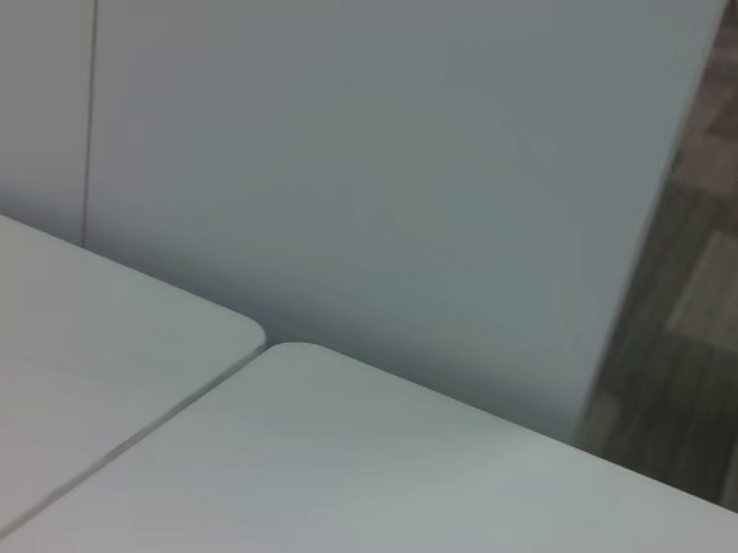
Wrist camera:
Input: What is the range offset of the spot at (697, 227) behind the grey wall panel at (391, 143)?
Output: The range offset of the spot at (697, 227) beyond the grey wall panel at (391, 143) is 252.6 centimetres.
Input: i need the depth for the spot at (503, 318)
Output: The camera is separated from the spot at (503, 318) by 65.6 centimetres.
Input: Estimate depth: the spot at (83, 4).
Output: Seen from the camera, the spot at (83, 4) lies at a depth of 70.9 centimetres.
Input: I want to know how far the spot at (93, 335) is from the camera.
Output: The spot at (93, 335) sits 65.1 centimetres from the camera.
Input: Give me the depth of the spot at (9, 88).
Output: The camera is separated from the spot at (9, 88) by 76.3 centimetres.
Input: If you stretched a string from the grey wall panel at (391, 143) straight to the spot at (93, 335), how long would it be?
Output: The vector from the grey wall panel at (391, 143) to the spot at (93, 335) has a length of 23.0 centimetres.
